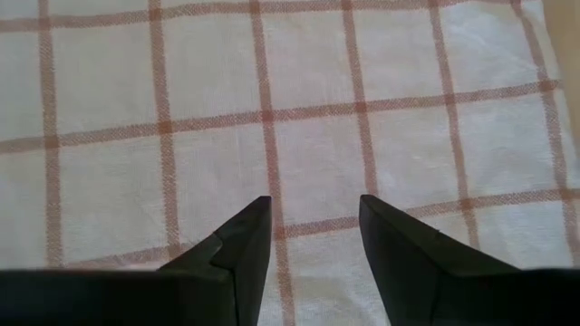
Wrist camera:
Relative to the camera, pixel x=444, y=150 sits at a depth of 17.8 cm.
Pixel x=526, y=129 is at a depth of 18.7 cm.
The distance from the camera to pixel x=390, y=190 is 17.1 cm.
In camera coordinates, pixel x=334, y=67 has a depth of 17.5 cm.
